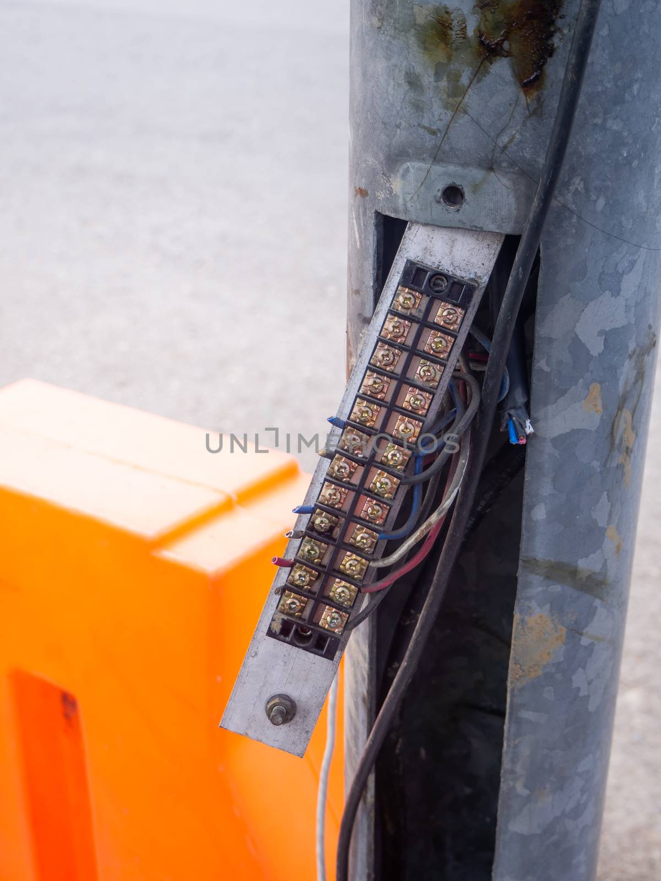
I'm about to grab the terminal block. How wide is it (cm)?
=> 3.3 cm
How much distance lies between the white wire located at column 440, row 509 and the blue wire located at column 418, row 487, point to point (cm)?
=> 2.2 cm
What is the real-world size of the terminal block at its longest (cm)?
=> 20.2 cm
